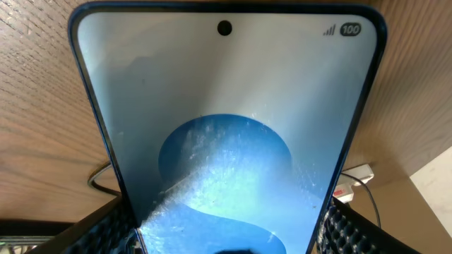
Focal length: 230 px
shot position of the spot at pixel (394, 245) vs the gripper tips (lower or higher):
lower
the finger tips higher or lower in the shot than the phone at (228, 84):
lower
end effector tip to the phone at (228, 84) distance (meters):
0.056
